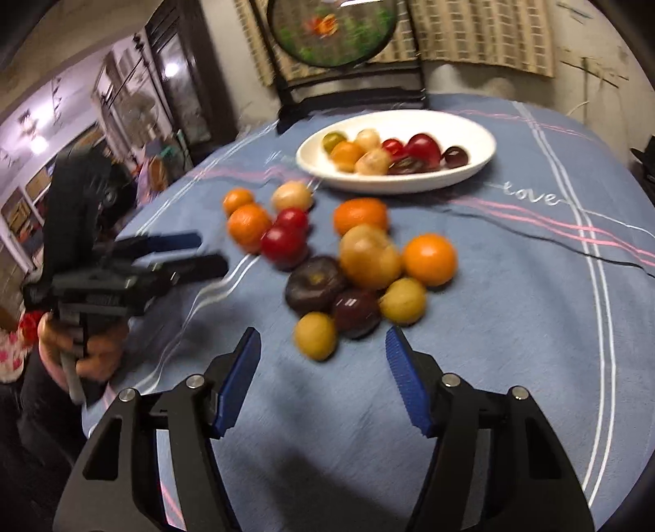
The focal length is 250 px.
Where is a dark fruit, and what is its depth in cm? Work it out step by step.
Pixel: (315, 282)
Edges: (294, 312), (335, 258)
Apparent size = √((335 − 294)² + (312 − 258)²) = 68 px
Physical size ≈ 4.5 cm
Distance from the camera = focal length × physical size ÷ apparent size = 250 × 4.5 ÷ 68 = 16.5 cm
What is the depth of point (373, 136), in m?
0.285
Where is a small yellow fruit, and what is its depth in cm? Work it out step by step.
Pixel: (316, 336)
Edges: (300, 319), (332, 352)
Apparent size = √((332 − 300)² + (352 − 319)²) = 46 px
Physical size ≈ 2.7 cm
Distance from the camera = focal length × physical size ÷ apparent size = 250 × 2.7 ÷ 46 = 14.7 cm
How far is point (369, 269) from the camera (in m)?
0.150
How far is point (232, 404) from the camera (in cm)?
7.2
